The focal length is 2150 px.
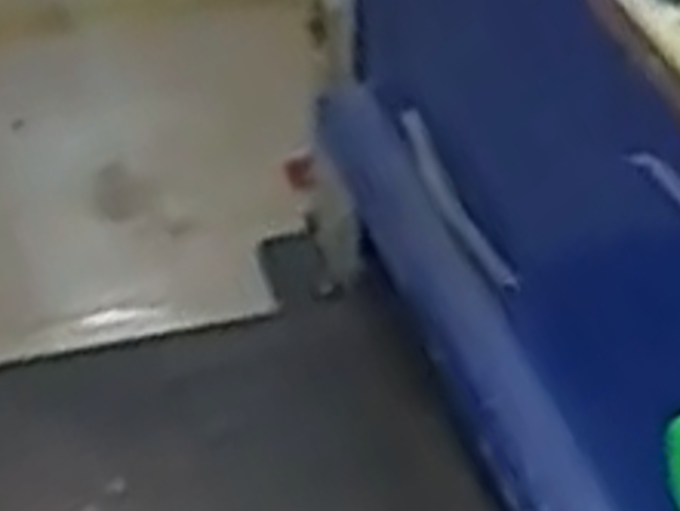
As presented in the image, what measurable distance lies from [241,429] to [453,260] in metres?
0.172

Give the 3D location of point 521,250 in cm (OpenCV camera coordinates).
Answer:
(7.3, -0.2, 86.0)

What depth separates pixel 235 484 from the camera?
0.992 metres

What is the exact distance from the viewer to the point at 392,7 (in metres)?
0.995

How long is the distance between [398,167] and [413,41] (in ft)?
0.194

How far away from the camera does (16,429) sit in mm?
1029

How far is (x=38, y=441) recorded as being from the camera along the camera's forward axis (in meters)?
1.024

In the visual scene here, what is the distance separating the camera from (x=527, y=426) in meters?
0.824

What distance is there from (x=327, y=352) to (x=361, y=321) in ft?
0.102

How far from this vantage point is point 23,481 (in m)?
1.001

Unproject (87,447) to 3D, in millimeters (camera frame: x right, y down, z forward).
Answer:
(-117, 90, 1019)

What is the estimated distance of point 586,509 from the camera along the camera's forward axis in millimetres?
784

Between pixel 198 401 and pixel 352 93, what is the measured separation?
16.8 cm

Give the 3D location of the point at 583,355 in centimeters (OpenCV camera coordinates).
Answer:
(9.1, 3.8, 80.5)

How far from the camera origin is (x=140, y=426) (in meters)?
1.034

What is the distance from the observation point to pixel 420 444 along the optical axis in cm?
100.9
